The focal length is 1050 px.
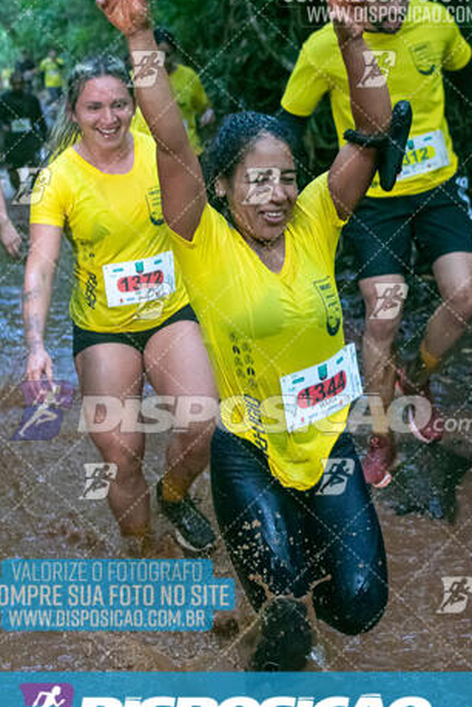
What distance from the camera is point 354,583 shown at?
2.95 m

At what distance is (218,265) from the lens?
286 cm

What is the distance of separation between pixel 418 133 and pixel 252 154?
185cm

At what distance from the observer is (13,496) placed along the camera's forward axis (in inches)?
197

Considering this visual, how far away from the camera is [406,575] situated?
13.3ft

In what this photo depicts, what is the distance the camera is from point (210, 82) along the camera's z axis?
8869mm

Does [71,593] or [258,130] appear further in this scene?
[71,593]

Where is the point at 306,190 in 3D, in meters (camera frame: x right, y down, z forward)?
(0.21, -0.49, 3.13)

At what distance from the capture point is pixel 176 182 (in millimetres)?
2773

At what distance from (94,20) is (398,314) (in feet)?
30.3

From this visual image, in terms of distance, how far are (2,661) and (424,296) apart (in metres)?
4.45

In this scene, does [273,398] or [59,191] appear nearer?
[273,398]

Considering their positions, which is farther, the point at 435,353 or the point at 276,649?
the point at 435,353

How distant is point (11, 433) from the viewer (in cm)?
585

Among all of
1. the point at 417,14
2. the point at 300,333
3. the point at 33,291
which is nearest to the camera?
the point at 300,333

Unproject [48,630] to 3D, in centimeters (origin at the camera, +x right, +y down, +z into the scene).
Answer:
(-67, 99, 378)

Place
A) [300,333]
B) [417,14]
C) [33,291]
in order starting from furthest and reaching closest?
[417,14] → [33,291] → [300,333]

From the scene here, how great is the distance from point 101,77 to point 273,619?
6.66 feet

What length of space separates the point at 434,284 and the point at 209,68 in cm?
285

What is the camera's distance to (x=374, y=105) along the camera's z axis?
290 cm

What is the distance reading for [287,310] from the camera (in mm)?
2851

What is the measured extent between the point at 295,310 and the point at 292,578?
2.39ft

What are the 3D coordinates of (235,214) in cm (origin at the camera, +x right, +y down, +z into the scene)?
(0, -40, 298)
